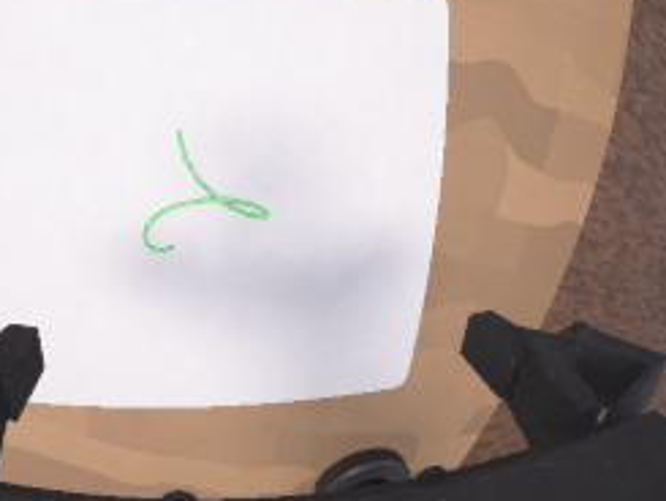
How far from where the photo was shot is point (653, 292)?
6.431 feet

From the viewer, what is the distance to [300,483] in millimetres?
392

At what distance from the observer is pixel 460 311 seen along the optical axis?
0.37 m

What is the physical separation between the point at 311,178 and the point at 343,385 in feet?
0.55

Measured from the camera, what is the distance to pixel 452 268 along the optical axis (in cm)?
35.2

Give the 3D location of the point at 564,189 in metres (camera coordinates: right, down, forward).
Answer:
(0.200, -0.043, 0.366)

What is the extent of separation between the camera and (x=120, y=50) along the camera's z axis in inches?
8.89

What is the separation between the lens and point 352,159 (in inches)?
11.59

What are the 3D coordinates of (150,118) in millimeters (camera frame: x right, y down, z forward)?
(-104, -76, 246)

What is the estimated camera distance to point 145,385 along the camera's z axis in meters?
0.31

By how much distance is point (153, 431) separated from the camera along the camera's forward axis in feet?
1.07

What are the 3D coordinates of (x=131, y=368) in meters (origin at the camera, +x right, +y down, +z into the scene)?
(-0.136, 0.087, 0.300)

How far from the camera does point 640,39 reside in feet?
4.73
